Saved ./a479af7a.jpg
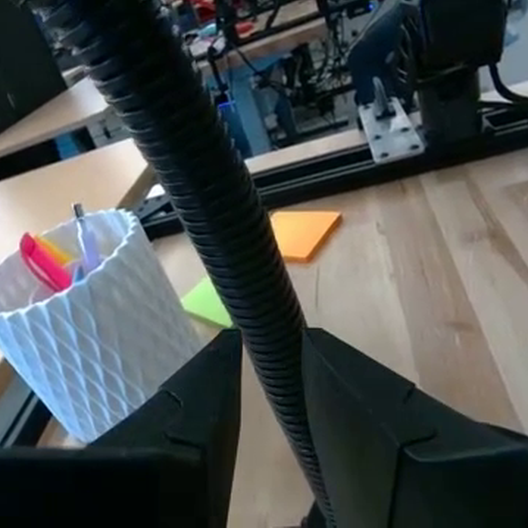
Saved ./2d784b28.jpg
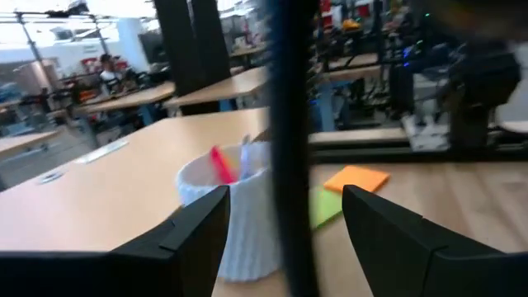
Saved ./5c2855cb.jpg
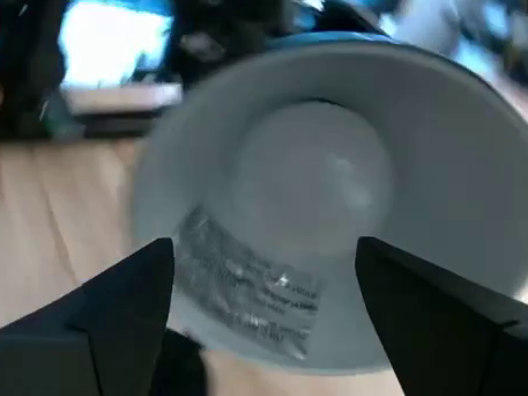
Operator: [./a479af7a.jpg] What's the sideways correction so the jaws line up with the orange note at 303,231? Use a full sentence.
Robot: To be in line with the orange note at 303,231, the fingertips should slide 5.6cm to the right.
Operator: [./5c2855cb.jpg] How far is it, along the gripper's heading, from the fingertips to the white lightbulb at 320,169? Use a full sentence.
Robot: Moving straight along its axis, the tool tip reaches the level of the white lightbulb at 320,169 after 7.2cm.
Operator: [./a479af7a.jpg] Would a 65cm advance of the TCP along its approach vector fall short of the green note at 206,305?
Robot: No.
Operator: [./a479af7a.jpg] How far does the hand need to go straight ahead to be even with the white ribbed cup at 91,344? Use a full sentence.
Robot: Along the tool axis, the white ribbed cup at 91,344 sits beyond the tool tip by 14.9cm.
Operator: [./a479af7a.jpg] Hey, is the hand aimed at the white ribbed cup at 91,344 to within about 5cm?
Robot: No.
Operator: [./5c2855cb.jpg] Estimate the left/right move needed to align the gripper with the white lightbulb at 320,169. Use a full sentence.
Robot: The left-right offset of the white lightbulb at 320,169 with respect to the end effector is 3.0cm to the right.
